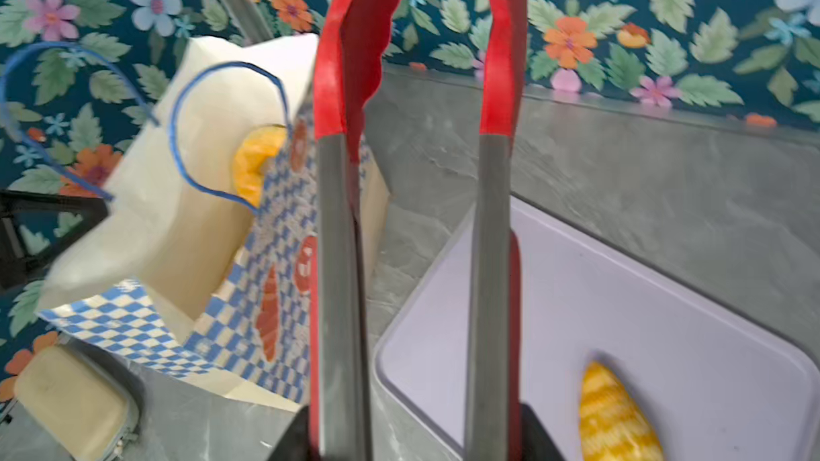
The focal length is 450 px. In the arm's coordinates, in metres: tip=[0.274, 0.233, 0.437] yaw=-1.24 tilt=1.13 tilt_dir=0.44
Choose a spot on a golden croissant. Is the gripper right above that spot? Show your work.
Golden croissant: pixel (617, 436)
Where the gripper would land: (407, 427)
Error right in the image ≈ 0.095 m
Error up in the image ≈ 0.048 m
Image right, in the arm's axes = (cos(yaw), sin(yaw)) = (cos(-1.24), sin(-1.24)) = (0.325, -0.946)
Image up, in the arm's axes = (-sin(yaw), cos(yaw)) = (0.946, 0.325)
Move = error right × image right + error up × image up = 0.095 × (0.325, -0.946) + 0.048 × (0.946, 0.325) = (0.076, -0.074) m
Target = tip + move = (0.274, 0.233) + (0.076, -0.074) = (0.350, 0.159) m
Distance to move = √(0.076² + (-0.074)²) = 0.106 m
Lined up (within 0.02 m)? 0.106 ≥ 0.02, so no
